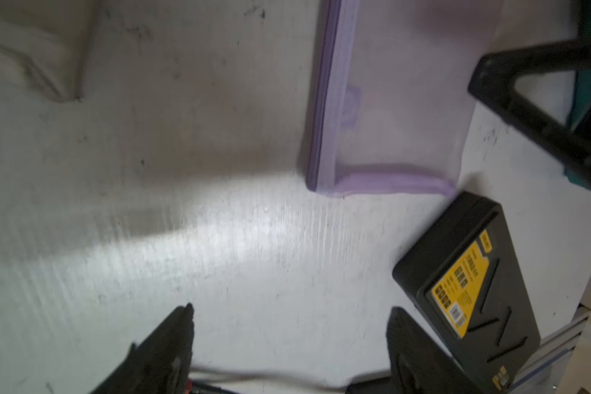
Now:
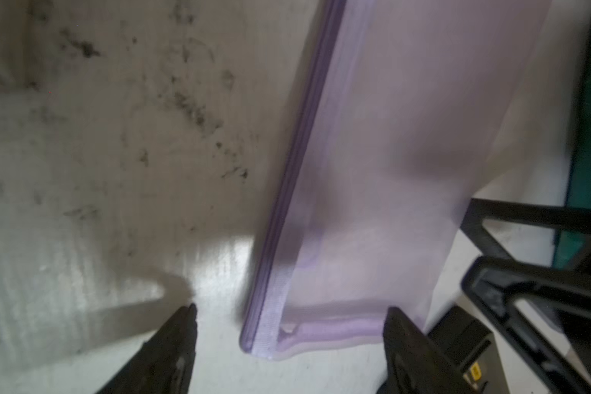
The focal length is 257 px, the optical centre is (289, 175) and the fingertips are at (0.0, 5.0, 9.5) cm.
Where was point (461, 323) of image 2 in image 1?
[469, 202]
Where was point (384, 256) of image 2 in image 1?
[412, 122]
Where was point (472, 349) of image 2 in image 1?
[480, 219]
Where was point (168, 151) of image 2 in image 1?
out of view
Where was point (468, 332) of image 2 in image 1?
[476, 206]
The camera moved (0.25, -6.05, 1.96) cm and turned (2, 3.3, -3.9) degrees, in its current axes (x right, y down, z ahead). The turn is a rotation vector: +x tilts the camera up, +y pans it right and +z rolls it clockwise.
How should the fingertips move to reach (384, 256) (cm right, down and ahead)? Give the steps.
Same point in image 1: (412, 122)
Lens distortion: small
Without the rotation = (412, 122) rotated by (-2, -3.3, 3.9) degrees = (397, 140)
Shift in y = 140 - 256 = -116 px
Pixels from centre = 140 - 175 = -35 px
Depth = (focal length * move down - pixels from centre * move ahead) / shift = (257 * (-6.05) - (-35) * 1.96) / (-116) = (-1554.85 - (-68.6)) / (-116) = -1486.25 / (-116) = 12.8 cm
Right of the camera ~ 4.7 cm
Down from the camera ~ 3.8 cm
From the fingertips = (right, down, depth) - fingertips = (4.7, 3.8, 12.8) - (0.0, 5.0, 9.5) = (4.7, -1.2, 3.3) cm
Between the fingers? no
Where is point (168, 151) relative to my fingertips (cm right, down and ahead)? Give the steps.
Same point in image 1: out of view, so can't triangulate
Depth ~ 7.8 cm
Right of the camera = (x - centre x) * depth / focal length = (168 - 289) * 7.8 / 257 = -3.7 cm
Down from the camera = (y - centre y) * depth / focal length = (151 - 175) * 7.8 / 257 = -0.7 cm
From the fingertips = (right, down, depth) - fingertips = (-3.7, -0.7, 7.8) - (0.0, 5.0, 9.5) = (-3.7, -5.7, -1.7) cm
Between the fingers? no
